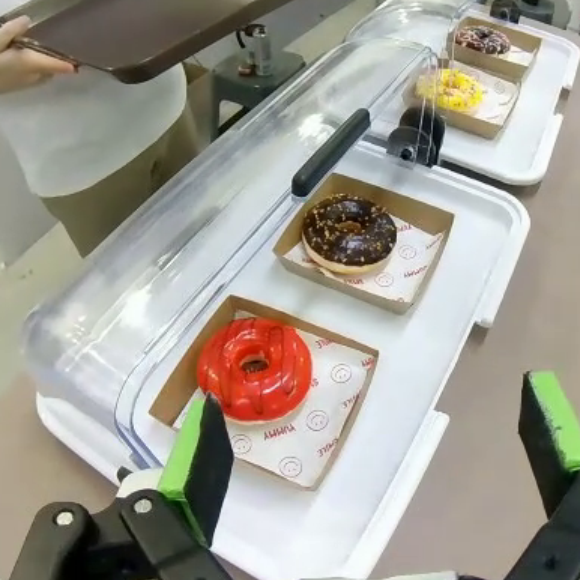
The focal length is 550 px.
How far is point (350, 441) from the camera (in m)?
0.411
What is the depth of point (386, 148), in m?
0.597
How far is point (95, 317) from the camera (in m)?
0.284
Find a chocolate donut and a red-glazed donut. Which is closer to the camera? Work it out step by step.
Chocolate donut: at (347, 230), depth: about 52.4 cm
Red-glazed donut: at (257, 361), depth: about 43.1 cm
Compare the depths: 43.1 < 52.4
Closer to the camera: red-glazed donut
